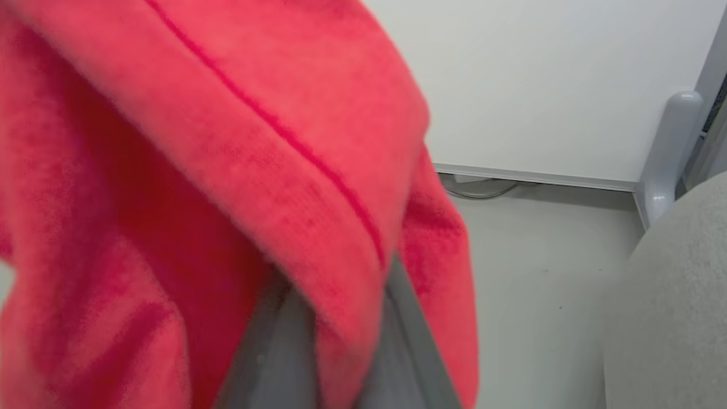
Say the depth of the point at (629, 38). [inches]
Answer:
20.6
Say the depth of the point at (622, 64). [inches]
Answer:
21.6
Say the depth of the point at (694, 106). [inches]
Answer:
22.0
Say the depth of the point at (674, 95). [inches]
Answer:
22.0
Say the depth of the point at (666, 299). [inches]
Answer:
12.9
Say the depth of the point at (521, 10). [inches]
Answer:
21.0
